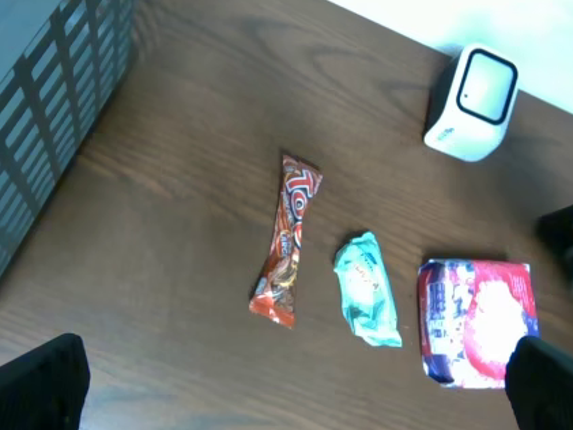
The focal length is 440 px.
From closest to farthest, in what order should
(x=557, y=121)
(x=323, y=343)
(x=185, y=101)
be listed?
1. (x=323, y=343)
2. (x=185, y=101)
3. (x=557, y=121)

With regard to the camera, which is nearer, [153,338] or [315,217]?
[153,338]

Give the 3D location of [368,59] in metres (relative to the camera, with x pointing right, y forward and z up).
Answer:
(0.113, 0.602, 0.215)

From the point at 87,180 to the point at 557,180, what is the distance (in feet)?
2.037

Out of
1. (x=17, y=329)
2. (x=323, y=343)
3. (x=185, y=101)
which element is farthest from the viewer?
(x=185, y=101)

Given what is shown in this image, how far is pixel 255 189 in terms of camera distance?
50.2 cm

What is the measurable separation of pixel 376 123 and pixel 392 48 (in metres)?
0.131

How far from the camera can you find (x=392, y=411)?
0.470m

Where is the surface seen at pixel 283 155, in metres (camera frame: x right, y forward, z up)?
(-0.003, 0.525, 0.070)

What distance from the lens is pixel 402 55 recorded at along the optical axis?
24.43 inches

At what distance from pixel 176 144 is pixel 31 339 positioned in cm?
23.7

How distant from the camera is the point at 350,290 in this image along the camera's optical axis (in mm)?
474

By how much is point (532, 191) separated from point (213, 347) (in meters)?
0.479

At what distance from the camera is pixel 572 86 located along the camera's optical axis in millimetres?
633

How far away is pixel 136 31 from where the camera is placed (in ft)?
1.710

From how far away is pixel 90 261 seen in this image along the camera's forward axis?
0.435 metres

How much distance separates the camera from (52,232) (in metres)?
0.434

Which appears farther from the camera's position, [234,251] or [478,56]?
[478,56]

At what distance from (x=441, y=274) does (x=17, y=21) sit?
43.0cm

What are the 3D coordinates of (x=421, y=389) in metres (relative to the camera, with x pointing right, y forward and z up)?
(0.147, 0.484, -0.191)

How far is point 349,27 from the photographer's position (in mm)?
610

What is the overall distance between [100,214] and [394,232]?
330mm
